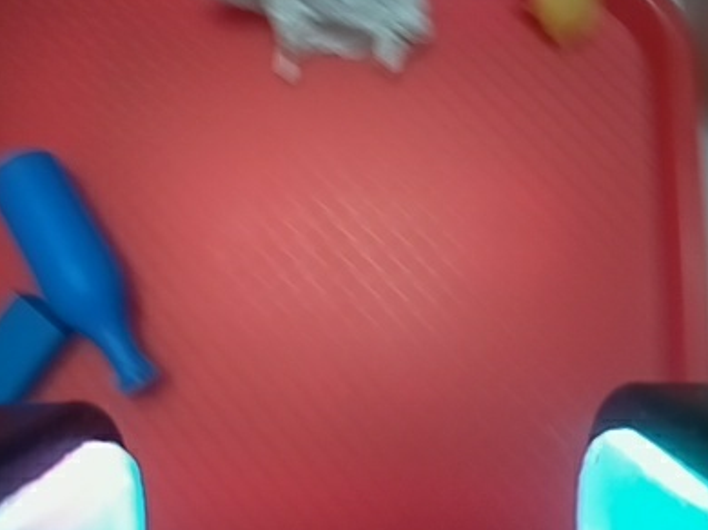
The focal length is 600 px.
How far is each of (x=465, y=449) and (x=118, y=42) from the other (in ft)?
0.82

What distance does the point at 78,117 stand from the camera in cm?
28.0

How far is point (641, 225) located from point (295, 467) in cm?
18.2

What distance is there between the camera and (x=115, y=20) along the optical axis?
0.29 m

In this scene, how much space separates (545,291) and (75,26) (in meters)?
0.26

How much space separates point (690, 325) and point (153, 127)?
25.3cm

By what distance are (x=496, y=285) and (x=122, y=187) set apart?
17.6 centimetres

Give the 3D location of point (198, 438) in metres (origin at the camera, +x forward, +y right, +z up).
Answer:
(0.256, -0.066, -0.074)

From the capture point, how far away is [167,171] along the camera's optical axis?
10.78 inches

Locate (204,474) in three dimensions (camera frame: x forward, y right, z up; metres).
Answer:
(0.254, -0.063, -0.088)

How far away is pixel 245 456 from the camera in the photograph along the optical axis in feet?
0.83

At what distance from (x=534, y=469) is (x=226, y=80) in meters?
0.22

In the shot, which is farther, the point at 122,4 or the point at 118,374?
the point at 122,4

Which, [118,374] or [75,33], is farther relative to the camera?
[75,33]

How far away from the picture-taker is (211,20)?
283 millimetres

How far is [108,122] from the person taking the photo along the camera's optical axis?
0.915 feet

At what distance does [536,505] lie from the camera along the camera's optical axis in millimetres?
247

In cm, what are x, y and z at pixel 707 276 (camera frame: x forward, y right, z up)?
(25.0, 14.9, -0.5)

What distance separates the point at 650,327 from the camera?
25.5 centimetres

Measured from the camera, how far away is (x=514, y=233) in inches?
10.36
